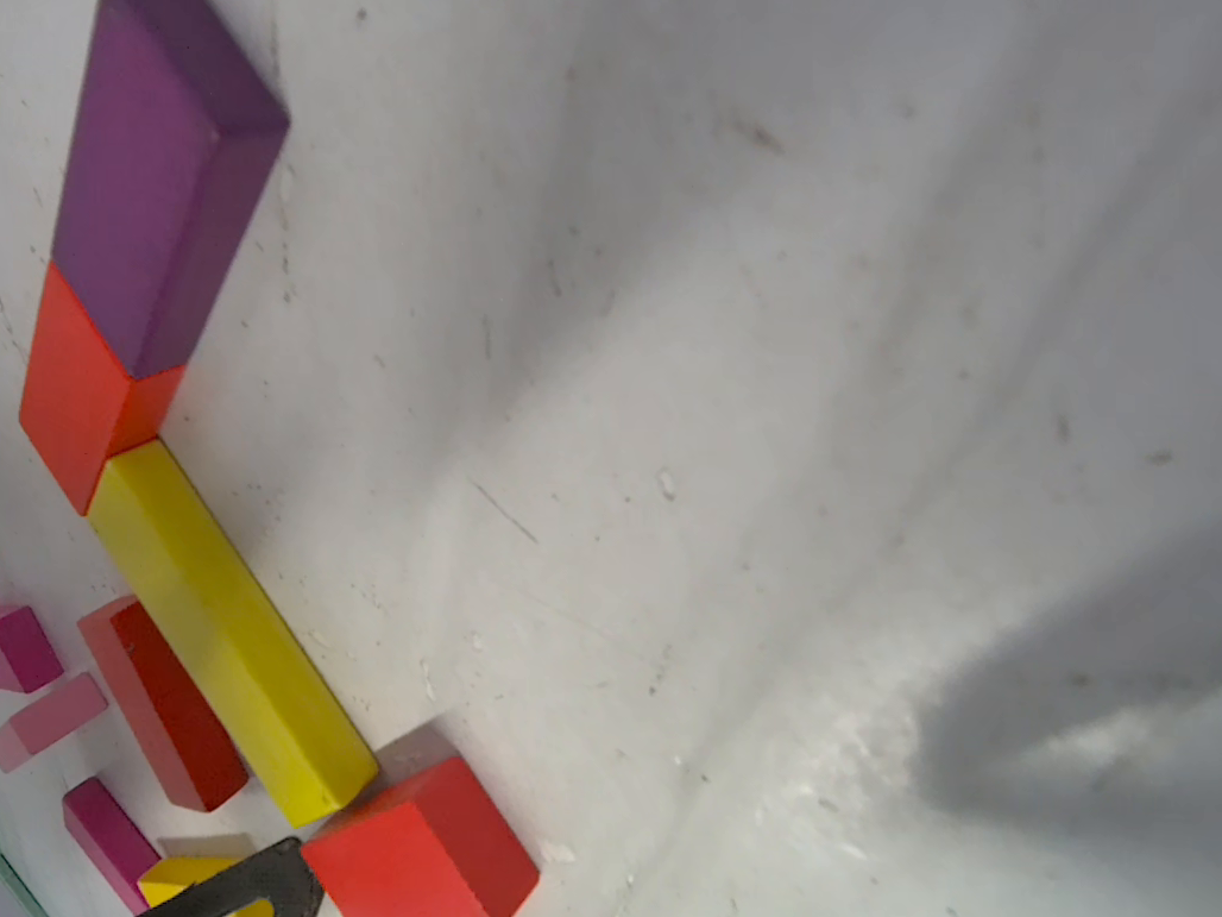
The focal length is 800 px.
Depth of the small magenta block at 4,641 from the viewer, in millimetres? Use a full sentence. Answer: Seen from the camera, the small magenta block at 4,641 lies at a depth of 299 millimetres.
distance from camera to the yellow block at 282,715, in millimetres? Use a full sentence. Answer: The z-distance from the camera to the yellow block at 282,715 is 179 millimetres.
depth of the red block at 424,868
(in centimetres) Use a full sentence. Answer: The red block at 424,868 appears at a camera distance of 16.2 centimetres.
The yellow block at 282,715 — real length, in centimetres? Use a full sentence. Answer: The longest visible dimension of the yellow block at 282,715 is 8.9 centimetres.
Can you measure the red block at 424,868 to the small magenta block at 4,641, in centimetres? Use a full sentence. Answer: As the crow flies, the red block at 424,868 to the small magenta block at 4,641 is 21.9 centimetres.
